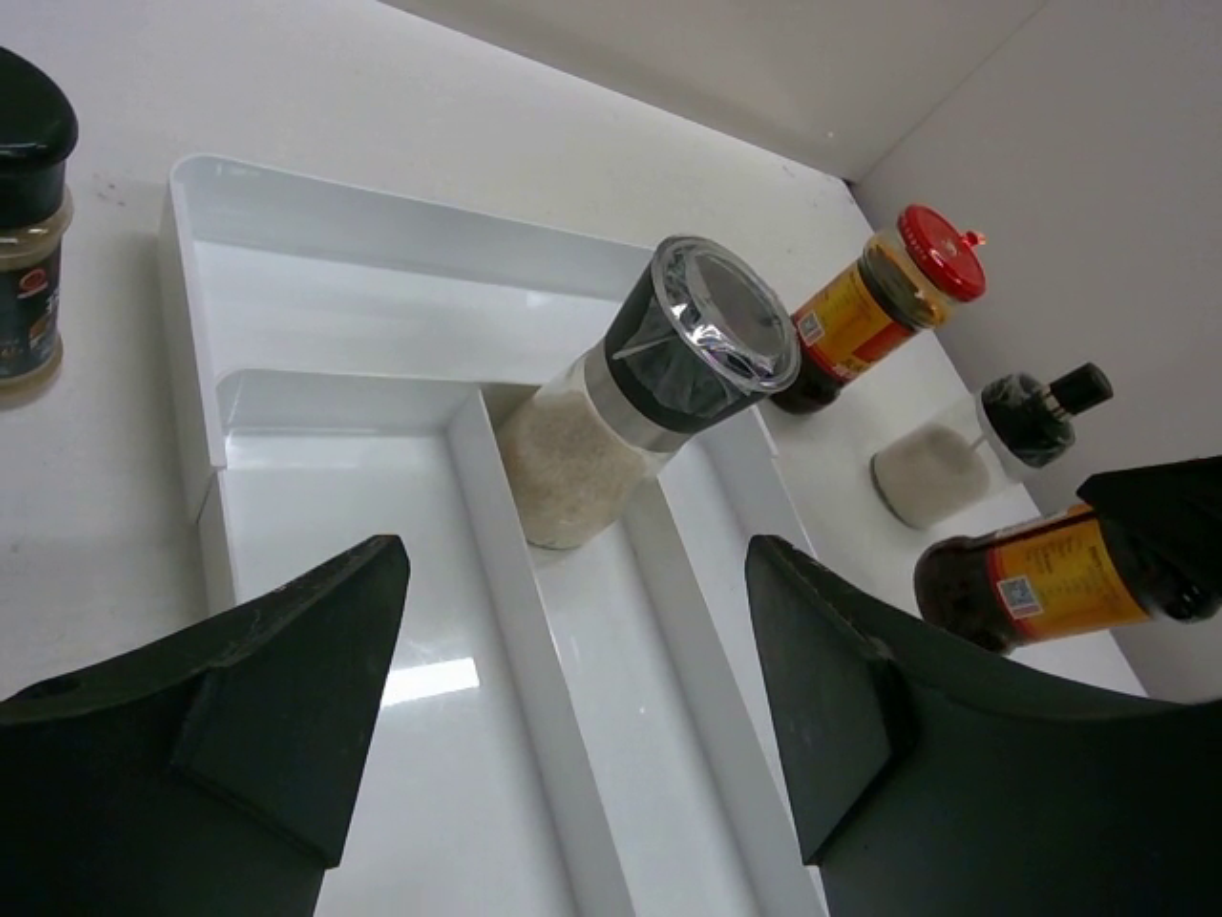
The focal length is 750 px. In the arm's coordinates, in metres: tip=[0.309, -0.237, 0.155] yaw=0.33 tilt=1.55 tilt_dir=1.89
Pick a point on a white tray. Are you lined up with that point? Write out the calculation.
White tray: at (575, 749)
Going straight down, the gripper lands at: (348, 741)
Offset right in the picture: about 0.071 m
Offset up in the picture: about 0.003 m
Picture right, in the arm's axes = (cos(yaw), sin(yaw)) = (cos(0.33), sin(0.33)) = (0.946, 0.324)
Picture up, in the arm's axes = (-sin(yaw), cos(yaw)) = (-0.324, 0.946)
Move = offset right * picture right + offset up * picture up = 0.071 * (0.946, 0.324) + 0.003 * (-0.324, 0.946) = (0.066, 0.026) m
Target = tip + move = (0.309, -0.237) + (0.066, 0.026) = (0.375, -0.211) m
Length of the move = sqrt(0.066^2 + 0.026^2) = 0.071 m
Lined up (within 0.02 m)? 0.071 >= 0.02, so no
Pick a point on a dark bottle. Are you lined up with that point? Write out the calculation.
Dark bottle: at (1131, 554)
Going straight down, the gripper lands at: (348, 741)
Offset right in the picture: about 0.269 m
Offset up in the picture: about 0.083 m
Picture right, in the arm's axes = (cos(yaw), sin(yaw)) = (cos(0.33), sin(0.33)) = (0.946, 0.324)
Picture up, in the arm's axes = (-sin(yaw), cos(yaw)) = (-0.324, 0.946)
Move = offset right * picture right + offset up * picture up = 0.269 * (0.946, 0.324) + 0.083 * (-0.324, 0.946) = (0.228, 0.166) m
Target = tip + move = (0.309, -0.237) + (0.228, 0.166) = (0.537, -0.071) m
Length of the move = sqrt(0.228^2 + 0.166^2) = 0.282 m
Lined up (within 0.02 m)? 0.282 >= 0.02, so no
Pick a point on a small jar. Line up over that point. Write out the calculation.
Small jar: at (697, 344)
Going straight down, the gripper lands at: (348, 741)
Offset right in the picture: about 0.044 m
Offset up in the picture: about 0.089 m
Picture right, in the arm's axes = (cos(yaw), sin(yaw)) = (cos(0.33), sin(0.33)) = (0.946, 0.324)
Picture up, in the arm's axes = (-sin(yaw), cos(yaw)) = (-0.324, 0.946)
Move = offset right * picture right + offset up * picture up = 0.044 * (0.946, 0.324) + 0.089 * (-0.324, 0.946) = (0.013, 0.098) m
Target = tip + move = (0.309, -0.237) + (0.013, 0.098) = (0.322, -0.139) m
Length of the move = sqrt(0.013^2 + 0.098^2) = 0.099 m
Lined up before the move (within 0.02 m)? 0.099 >= 0.02, so no
